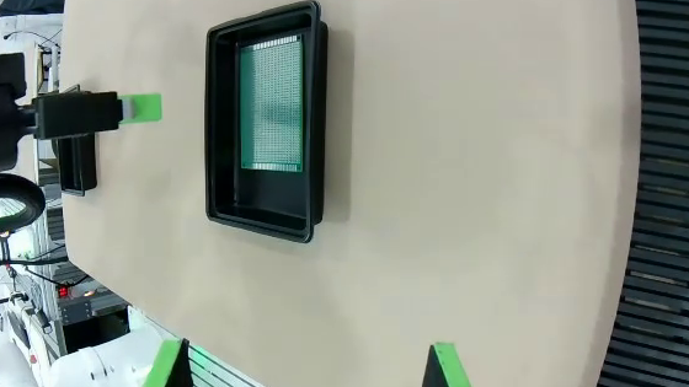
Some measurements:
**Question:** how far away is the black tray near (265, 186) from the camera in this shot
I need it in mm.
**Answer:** It's about 412 millimetres away.

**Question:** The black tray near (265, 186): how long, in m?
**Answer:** That's around 0.192 metres.

